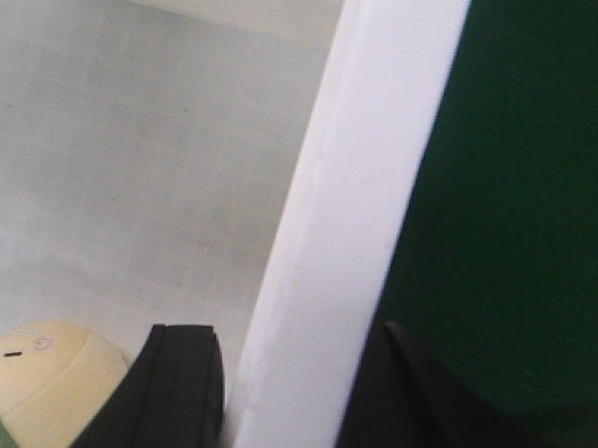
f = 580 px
- pixel (572, 322) camera distance: 33.1 centimetres
- pixel (467, 28) distance from lens: 34.9 centimetres
- pixel (25, 179) depth estimate: 33.0 centimetres
- depth to pixel (478, 221): 34.5 centimetres
- camera-to-pixel (230, 120) distance: 31.2 centimetres
- depth of pixel (183, 205): 31.8 centimetres
